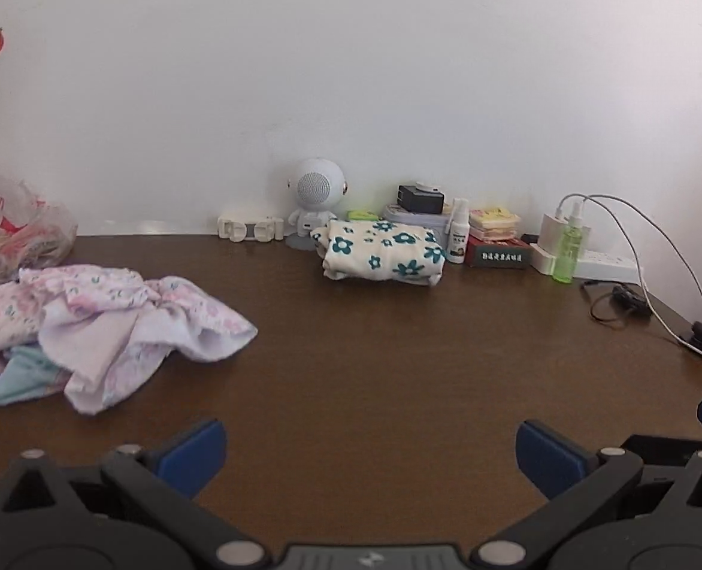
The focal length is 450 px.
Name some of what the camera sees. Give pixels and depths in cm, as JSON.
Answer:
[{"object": "dark brown wooden table", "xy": [403, 358], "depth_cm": 39.4}]

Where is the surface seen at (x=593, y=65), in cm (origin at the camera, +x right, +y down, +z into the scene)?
(41.3, -39.1, 62.3)

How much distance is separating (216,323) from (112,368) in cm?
10.7

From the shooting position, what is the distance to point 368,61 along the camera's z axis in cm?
61.5

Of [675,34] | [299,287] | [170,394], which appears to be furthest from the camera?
[675,34]

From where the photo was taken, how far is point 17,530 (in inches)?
1.88

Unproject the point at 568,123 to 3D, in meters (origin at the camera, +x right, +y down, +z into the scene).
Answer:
(0.369, -0.284, 0.666)

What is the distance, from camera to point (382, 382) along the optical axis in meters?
0.360

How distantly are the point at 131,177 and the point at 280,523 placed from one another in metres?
0.617

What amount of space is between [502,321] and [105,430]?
41.2cm

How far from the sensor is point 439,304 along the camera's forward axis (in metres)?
0.510

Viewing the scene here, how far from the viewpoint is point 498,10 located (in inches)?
23.09

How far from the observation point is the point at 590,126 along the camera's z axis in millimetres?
668

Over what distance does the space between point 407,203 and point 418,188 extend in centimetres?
3.0

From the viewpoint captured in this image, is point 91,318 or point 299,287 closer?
point 91,318

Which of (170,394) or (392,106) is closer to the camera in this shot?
(170,394)

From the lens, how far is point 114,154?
631mm

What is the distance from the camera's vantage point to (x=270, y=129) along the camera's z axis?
0.646 metres
